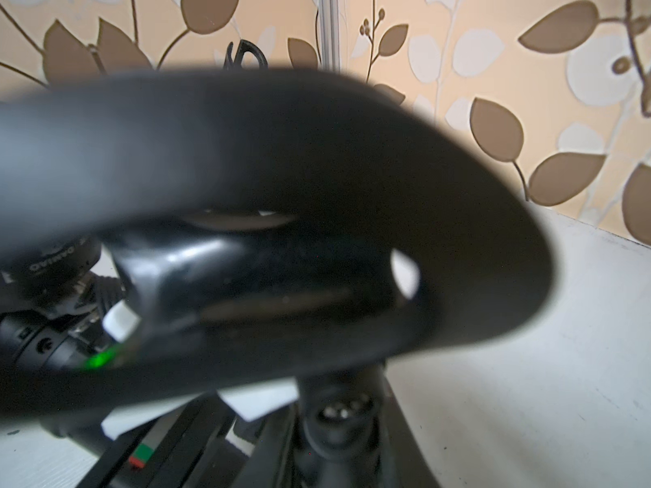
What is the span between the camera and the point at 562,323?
262 millimetres

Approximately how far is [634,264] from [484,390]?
0.265 metres

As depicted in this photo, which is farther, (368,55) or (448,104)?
(368,55)

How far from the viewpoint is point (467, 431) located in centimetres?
20.1

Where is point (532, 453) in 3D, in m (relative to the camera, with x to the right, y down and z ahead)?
(0.143, 0.135, 0.188)

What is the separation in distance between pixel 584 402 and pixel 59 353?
1.091ft

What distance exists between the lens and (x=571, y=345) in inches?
9.62

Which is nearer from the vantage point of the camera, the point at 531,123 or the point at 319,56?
the point at 531,123

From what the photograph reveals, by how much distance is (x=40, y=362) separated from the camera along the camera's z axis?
0.116 metres

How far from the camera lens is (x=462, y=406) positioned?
0.214 m

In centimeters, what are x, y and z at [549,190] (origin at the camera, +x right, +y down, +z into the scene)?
(34.4, -7.7, 41.3)

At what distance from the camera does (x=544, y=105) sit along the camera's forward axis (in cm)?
38.0

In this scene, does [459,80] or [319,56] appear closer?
[459,80]

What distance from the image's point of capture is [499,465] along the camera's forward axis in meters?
0.185

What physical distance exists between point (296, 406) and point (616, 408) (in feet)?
0.905

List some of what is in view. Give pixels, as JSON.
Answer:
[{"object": "blurred black mic clip", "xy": [482, 236]}]

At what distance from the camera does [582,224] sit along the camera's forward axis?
14.63 inches

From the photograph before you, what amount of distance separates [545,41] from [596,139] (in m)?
0.139
